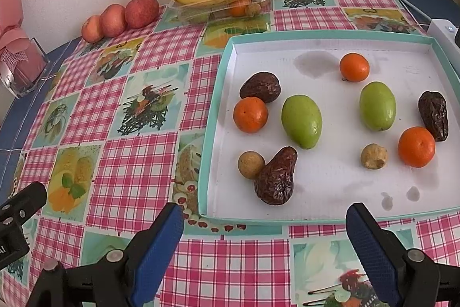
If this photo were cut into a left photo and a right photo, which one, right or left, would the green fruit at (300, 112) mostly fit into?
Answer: right
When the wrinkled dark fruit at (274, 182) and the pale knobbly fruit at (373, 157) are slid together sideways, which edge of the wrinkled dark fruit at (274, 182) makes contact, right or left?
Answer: right
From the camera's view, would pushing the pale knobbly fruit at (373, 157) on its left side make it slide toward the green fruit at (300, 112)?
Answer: no
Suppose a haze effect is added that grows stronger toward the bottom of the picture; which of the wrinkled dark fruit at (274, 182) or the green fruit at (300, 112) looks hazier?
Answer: the wrinkled dark fruit
